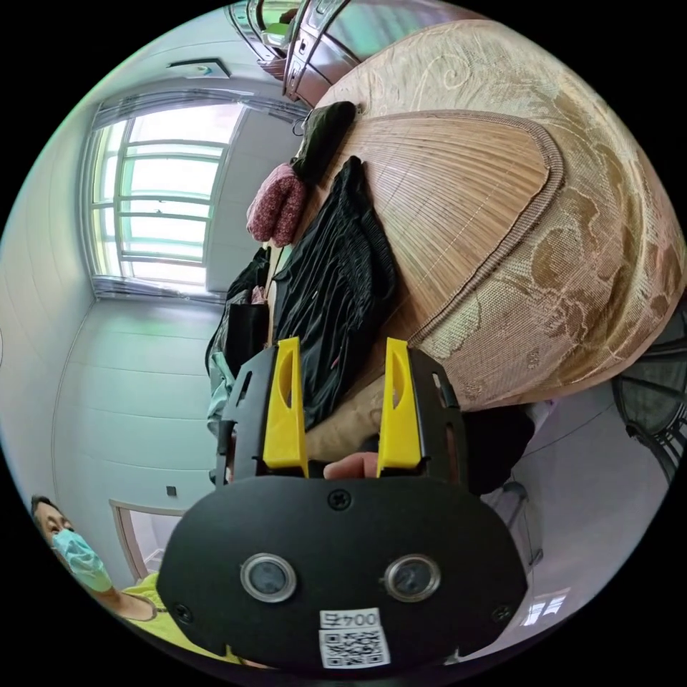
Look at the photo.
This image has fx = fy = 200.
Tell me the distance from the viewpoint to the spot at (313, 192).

That's 72.1 cm.

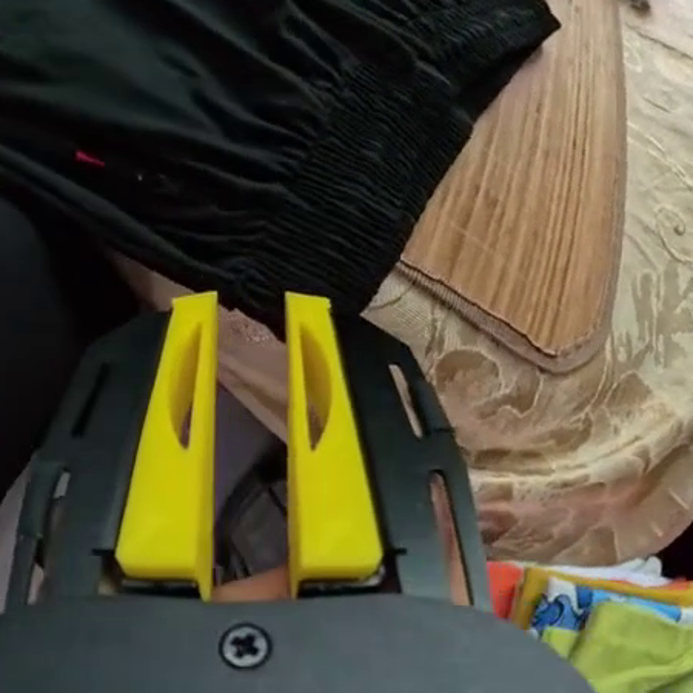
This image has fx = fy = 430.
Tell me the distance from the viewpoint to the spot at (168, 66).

That's 23.3 cm.

